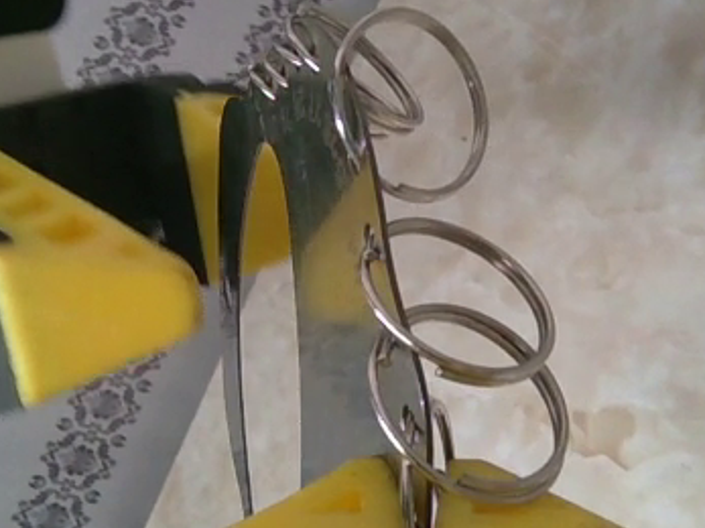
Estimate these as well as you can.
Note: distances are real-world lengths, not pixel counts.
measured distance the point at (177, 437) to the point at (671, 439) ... 63.7 centimeters
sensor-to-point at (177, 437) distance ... 87.9 centimeters
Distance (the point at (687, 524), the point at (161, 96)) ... 25.7 centimeters
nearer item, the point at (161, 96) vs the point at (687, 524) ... the point at (161, 96)
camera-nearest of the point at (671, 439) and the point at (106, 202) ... the point at (106, 202)
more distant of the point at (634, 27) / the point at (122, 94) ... the point at (634, 27)
